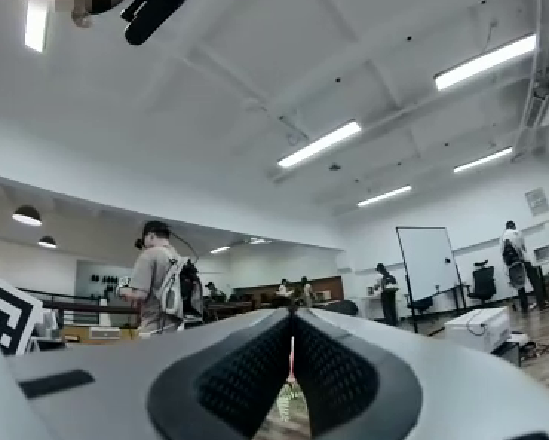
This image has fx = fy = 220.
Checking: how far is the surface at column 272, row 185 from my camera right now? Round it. 480 cm
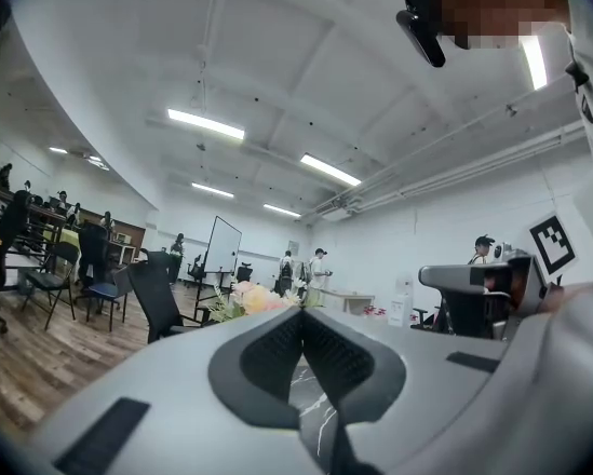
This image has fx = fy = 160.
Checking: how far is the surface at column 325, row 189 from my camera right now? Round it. 449 cm
